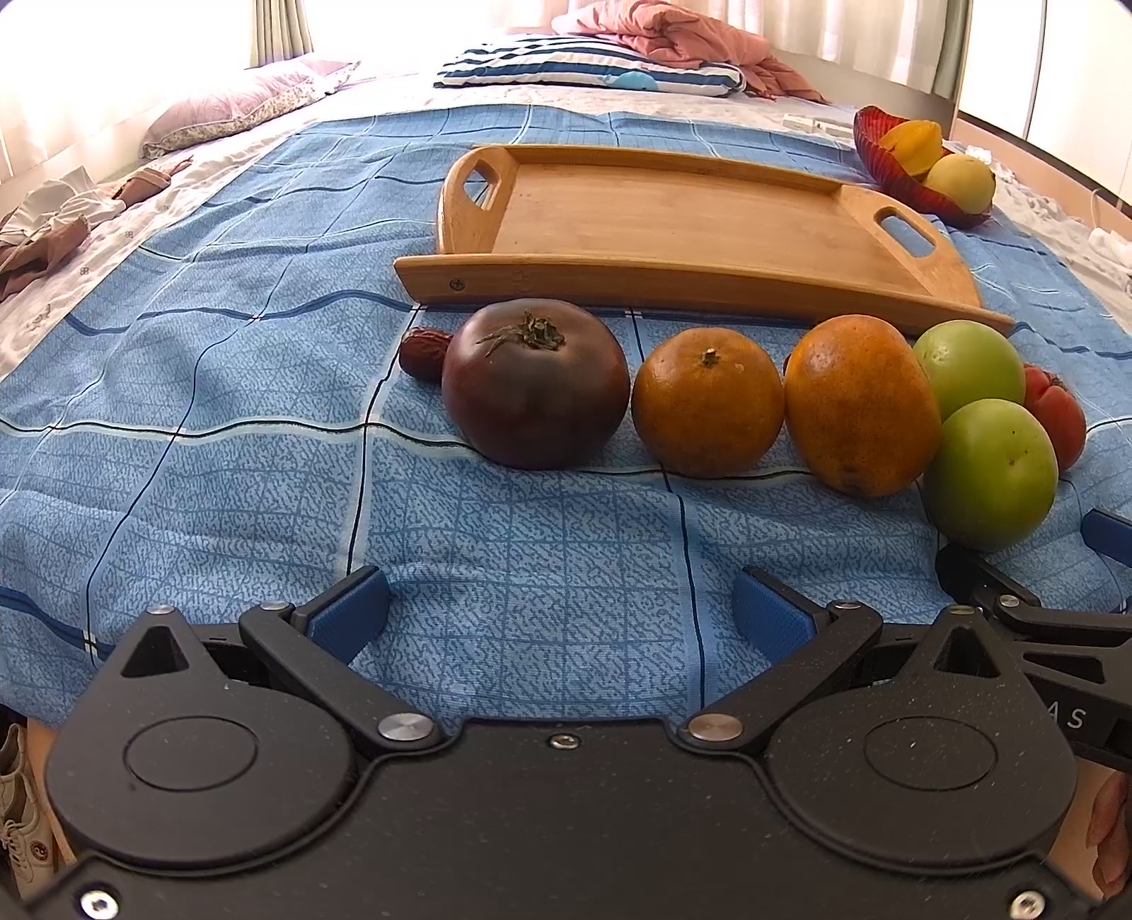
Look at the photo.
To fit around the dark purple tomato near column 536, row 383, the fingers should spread 6.2 centimeters.
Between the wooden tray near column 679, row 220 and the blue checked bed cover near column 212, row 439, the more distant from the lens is the wooden tray.
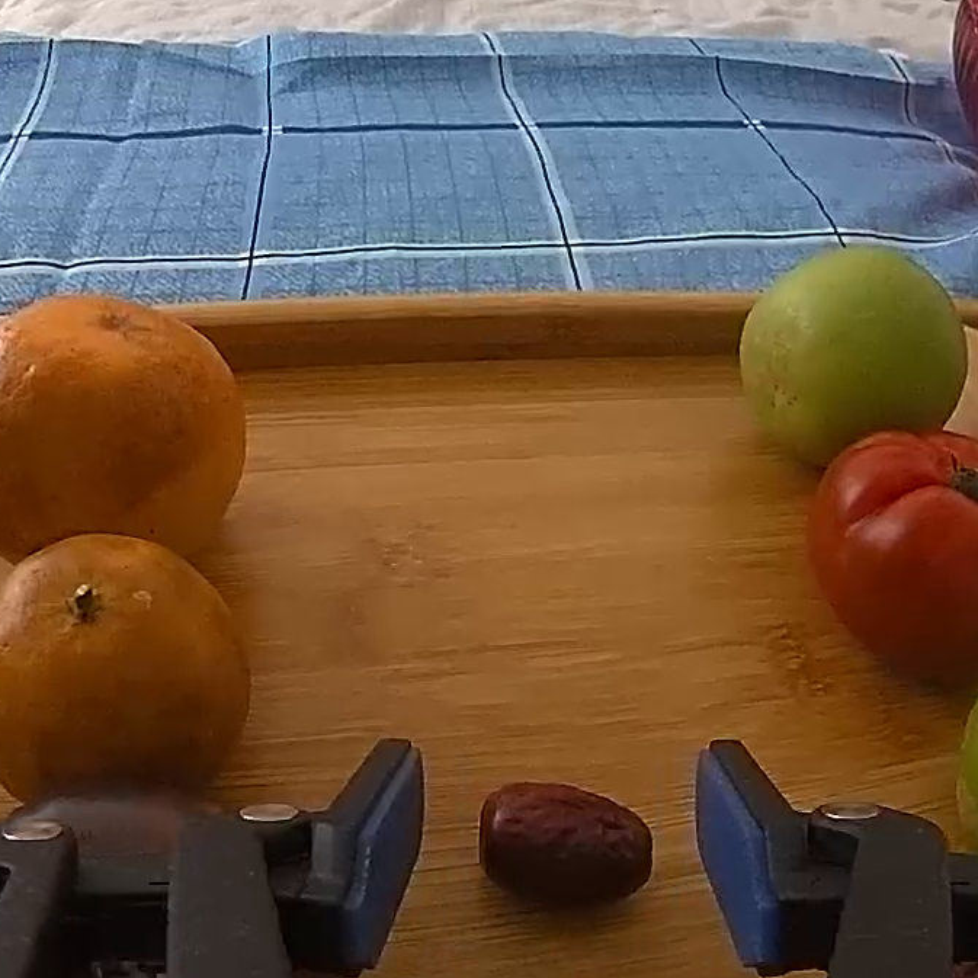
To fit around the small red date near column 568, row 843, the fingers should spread 3.1 centimeters.
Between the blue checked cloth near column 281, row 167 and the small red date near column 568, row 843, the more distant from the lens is the blue checked cloth.
